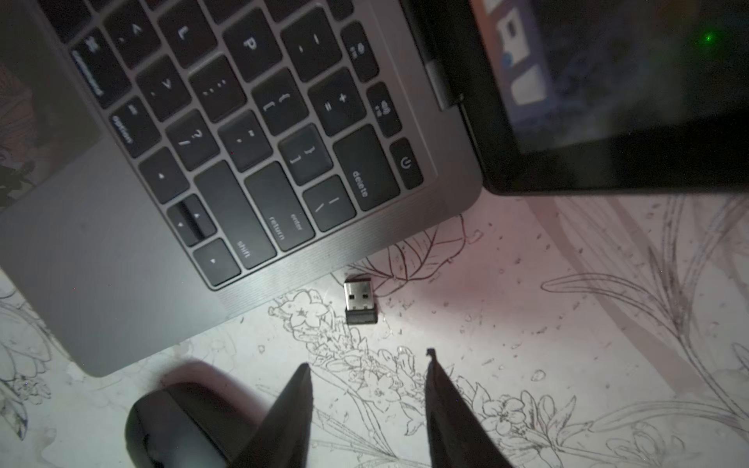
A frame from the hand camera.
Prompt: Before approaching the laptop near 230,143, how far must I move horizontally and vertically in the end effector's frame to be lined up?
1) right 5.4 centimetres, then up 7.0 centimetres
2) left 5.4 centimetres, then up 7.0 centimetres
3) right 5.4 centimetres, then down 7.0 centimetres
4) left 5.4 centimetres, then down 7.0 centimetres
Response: 2

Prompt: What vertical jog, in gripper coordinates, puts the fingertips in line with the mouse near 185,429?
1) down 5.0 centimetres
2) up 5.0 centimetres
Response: 1

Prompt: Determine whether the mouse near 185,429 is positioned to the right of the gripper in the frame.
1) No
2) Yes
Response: 1

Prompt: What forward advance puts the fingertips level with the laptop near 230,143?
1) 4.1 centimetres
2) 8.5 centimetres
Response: 1

